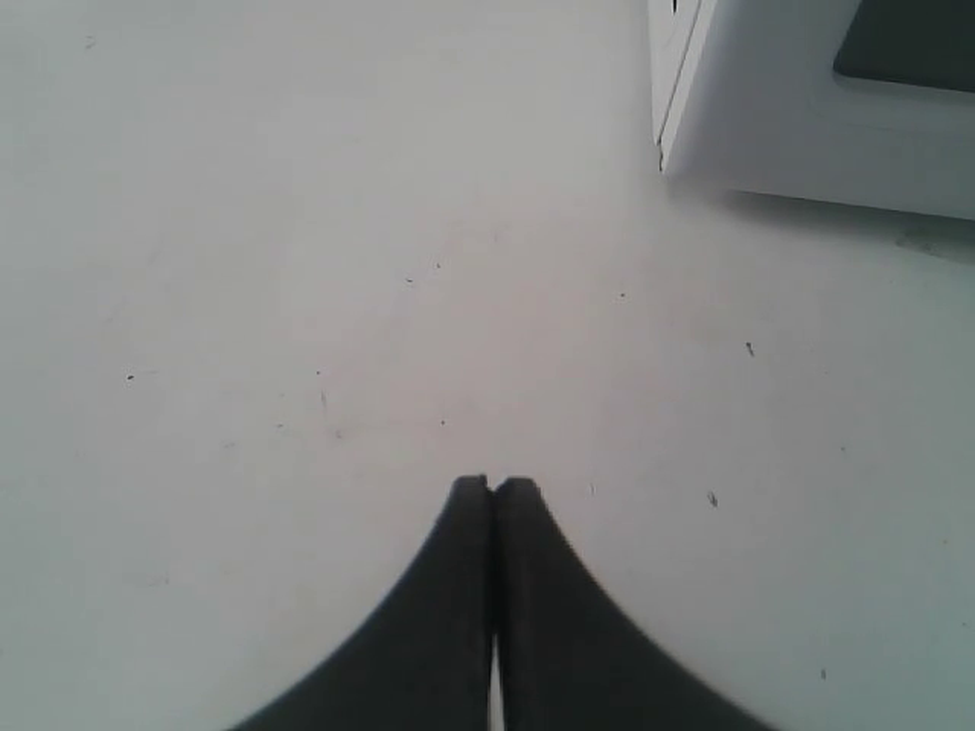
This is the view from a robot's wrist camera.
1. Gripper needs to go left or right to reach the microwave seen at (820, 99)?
Right.
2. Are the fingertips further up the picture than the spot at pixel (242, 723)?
Yes.
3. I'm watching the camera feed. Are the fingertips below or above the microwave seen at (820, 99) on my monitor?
Below.
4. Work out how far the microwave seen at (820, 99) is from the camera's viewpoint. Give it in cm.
31.4 cm.
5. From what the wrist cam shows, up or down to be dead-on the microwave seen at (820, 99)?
Up.
